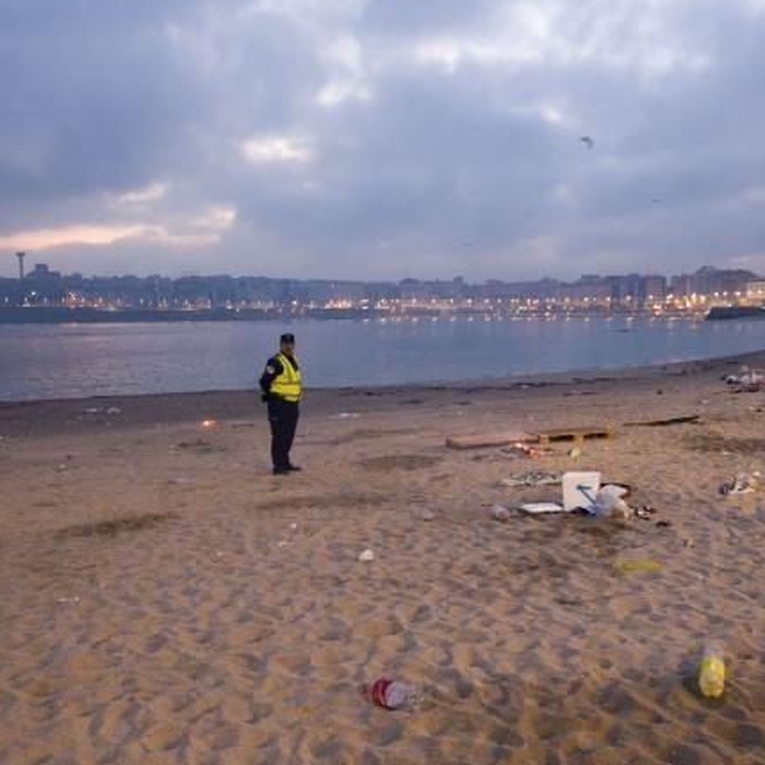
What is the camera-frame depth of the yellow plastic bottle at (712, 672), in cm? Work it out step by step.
Opposite edges: (714, 646), (711, 699)
Actual size parallel to the image plane ≈ 30.9 cm
Apparent size = √((714 - 711)² + (699 - 646)²) = 53 px
Focal length ≈ 760 px
Distance from the camera = focal length · actual size / apparent size = 760 · 30.9 / 53 = 443.1 cm
